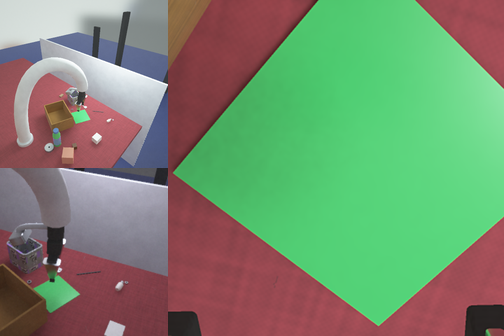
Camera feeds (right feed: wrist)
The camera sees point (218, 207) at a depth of 209 mm.
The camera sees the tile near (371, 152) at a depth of 194 mm.
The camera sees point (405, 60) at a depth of 180 mm.
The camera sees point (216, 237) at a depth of 214 mm.
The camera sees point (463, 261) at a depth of 213 mm.
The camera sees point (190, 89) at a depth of 191 mm.
